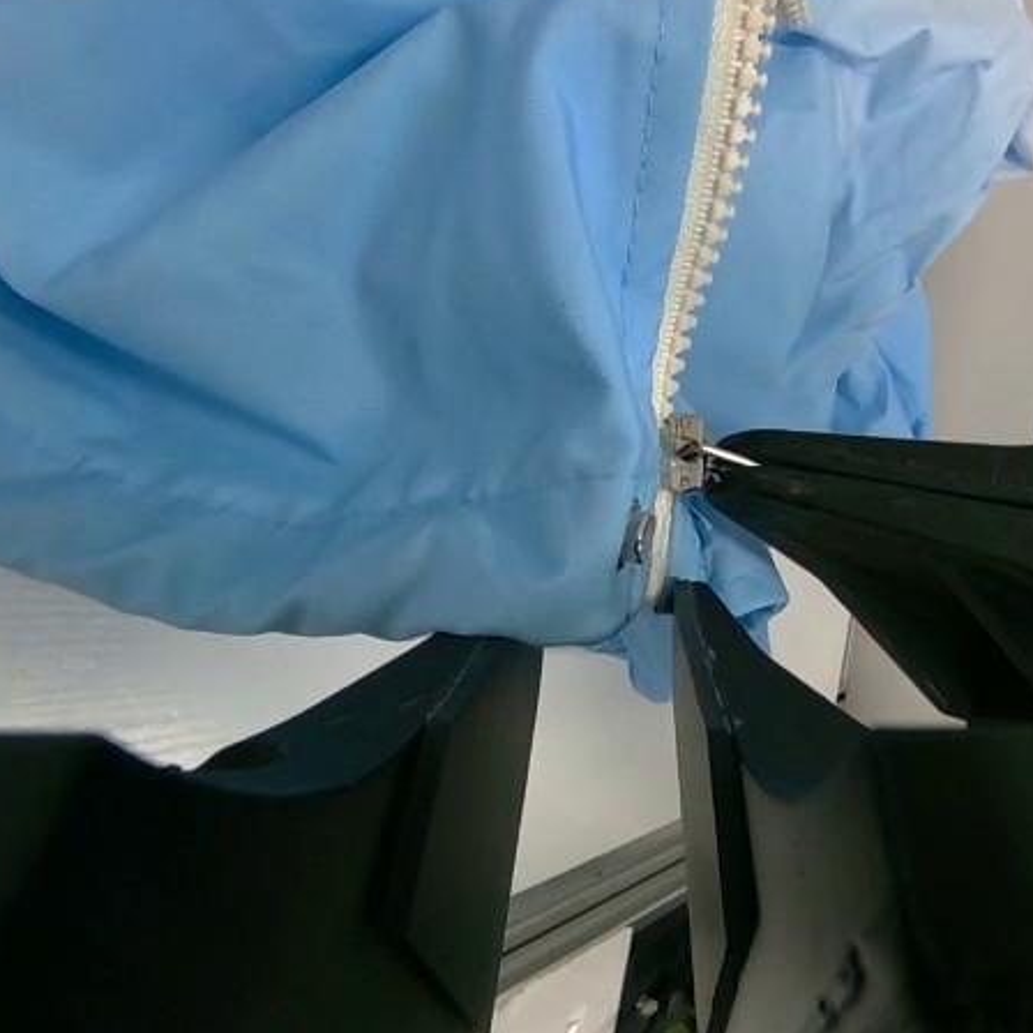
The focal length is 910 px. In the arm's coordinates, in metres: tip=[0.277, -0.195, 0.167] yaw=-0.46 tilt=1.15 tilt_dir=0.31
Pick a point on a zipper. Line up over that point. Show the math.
Zipper: pixel (722, 144)
Spot straight below the gripper: (105, 491)
Offset right in the picture ~ 0.011 m
Offset up in the picture ~ 0.072 m
Picture right, in the arm's axes = (cos(yaw), sin(yaw)) = (cos(-0.46), sin(-0.46)) = (0.896, -0.444)
Picture up, in the arm's axes = (-sin(yaw), cos(yaw)) = (0.444, 0.896)
Move = offset right * picture right + offset up * picture up = 0.011 * (0.896, -0.444) + 0.072 * (0.444, 0.896) = (0.042, 0.060) m
New position = tip + move = (0.277, -0.195) + (0.042, 0.060) = (0.319, -0.135) m
Distance to move = sqrt(0.042**2 + 0.060**2) = 0.073 m
Lined up to begin with (within 0.02 m)? 0.073 >= 0.02, so no
